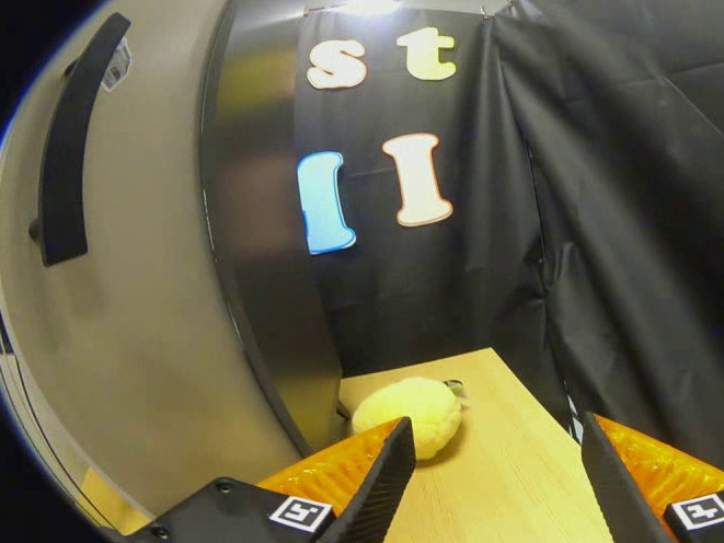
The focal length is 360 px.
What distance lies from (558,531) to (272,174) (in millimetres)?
643

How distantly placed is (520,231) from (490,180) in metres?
0.226

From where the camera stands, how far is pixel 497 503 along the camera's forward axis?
0.339 m

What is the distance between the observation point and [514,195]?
1.033 meters

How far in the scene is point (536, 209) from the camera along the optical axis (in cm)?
101.1

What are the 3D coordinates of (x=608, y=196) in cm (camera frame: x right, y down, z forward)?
(55.9, -21.2, 65.1)

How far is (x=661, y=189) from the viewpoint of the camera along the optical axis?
482mm

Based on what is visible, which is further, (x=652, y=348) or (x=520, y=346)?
(x=520, y=346)

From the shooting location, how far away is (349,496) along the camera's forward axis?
0.088 metres

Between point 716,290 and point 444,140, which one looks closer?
point 716,290

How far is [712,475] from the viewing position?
0.046 m

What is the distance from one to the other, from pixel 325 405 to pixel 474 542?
0.300 meters

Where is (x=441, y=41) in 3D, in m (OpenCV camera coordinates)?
(0.195, -0.998, 1.052)

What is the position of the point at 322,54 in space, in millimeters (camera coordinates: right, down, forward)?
(-214, -783, 947)

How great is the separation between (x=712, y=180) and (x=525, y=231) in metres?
0.681

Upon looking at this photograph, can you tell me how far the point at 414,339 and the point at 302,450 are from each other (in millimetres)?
752

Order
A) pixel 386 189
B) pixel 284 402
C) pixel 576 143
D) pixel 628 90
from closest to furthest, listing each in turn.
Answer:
pixel 284 402
pixel 628 90
pixel 576 143
pixel 386 189

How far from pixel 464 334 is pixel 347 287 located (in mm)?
444

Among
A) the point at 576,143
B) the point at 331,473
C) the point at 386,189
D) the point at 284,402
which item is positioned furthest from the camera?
the point at 386,189

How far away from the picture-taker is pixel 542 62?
32.16 inches

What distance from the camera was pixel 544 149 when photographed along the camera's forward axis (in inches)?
34.14

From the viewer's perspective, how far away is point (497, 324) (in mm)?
1121
